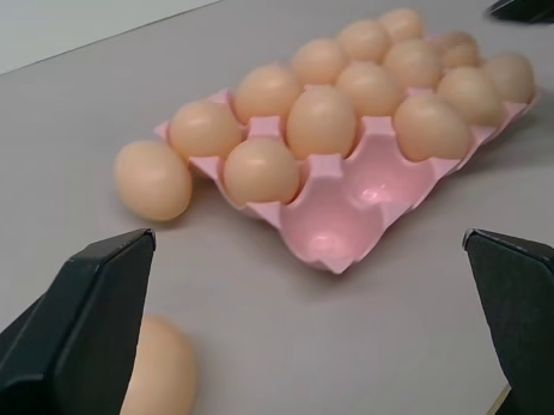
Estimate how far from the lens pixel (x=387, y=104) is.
~27.2 cm

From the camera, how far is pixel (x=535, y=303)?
~7.9 cm

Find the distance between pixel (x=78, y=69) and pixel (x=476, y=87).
~27.8 cm

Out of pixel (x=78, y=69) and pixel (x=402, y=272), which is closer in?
pixel (x=402, y=272)

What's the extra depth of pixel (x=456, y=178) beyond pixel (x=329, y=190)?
~5.4 cm

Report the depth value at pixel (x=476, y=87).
~27.7 cm

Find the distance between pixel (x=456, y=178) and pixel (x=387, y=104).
~6.6 cm

